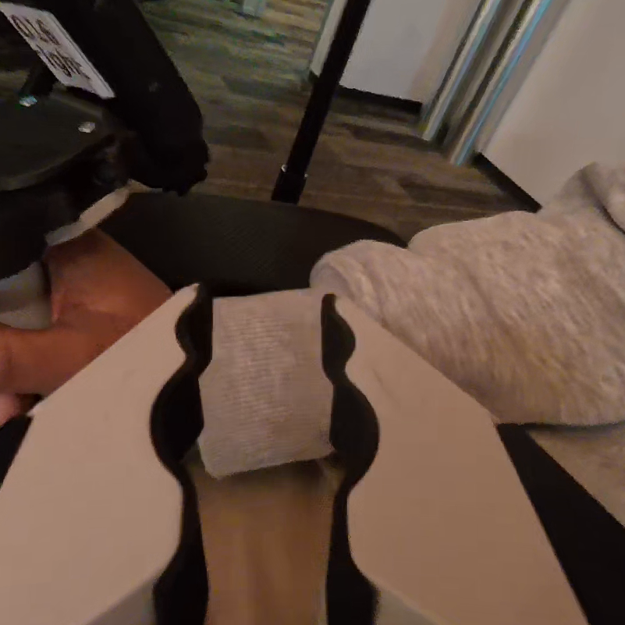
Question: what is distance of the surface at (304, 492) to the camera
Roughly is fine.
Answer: 259 millimeters from the camera.

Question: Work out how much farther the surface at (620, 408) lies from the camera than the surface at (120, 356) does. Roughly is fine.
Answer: 133 millimeters farther.

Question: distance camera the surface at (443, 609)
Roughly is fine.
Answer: I'd say 66 millimeters.

